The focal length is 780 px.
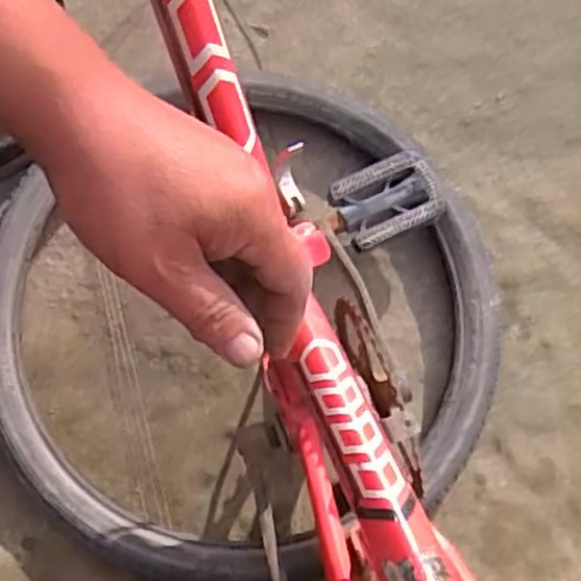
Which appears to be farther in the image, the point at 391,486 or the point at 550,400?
the point at 550,400

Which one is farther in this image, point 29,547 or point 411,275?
point 411,275

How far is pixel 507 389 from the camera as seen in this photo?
0.742 m

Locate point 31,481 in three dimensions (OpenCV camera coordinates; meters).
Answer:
(-0.220, 0.162, 0.660)

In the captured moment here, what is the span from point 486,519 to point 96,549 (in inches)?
13.53

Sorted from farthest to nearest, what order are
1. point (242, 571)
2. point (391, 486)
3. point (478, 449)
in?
point (478, 449), point (242, 571), point (391, 486)

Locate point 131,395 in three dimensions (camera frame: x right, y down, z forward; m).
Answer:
(-0.146, 0.097, 0.715)

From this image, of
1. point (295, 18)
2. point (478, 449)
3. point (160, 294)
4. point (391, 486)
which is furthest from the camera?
point (295, 18)

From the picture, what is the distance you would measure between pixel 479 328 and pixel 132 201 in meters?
0.484

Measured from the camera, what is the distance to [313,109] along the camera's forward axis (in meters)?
0.740

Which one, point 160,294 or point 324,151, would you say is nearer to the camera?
point 160,294

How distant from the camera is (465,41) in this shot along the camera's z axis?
0.795 m

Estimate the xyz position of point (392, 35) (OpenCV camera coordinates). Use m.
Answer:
(0.104, -0.260, 0.793)

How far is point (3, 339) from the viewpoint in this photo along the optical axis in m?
0.672

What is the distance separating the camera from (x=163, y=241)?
0.968ft

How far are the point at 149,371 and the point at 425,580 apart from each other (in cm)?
38.2

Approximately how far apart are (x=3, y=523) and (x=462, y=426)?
0.409 metres

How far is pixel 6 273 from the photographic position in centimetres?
66.0

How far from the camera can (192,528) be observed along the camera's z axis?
695 mm

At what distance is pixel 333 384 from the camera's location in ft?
1.546

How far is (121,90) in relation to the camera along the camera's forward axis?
0.294 metres

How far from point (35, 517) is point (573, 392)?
0.501m

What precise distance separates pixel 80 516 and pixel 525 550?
0.393m
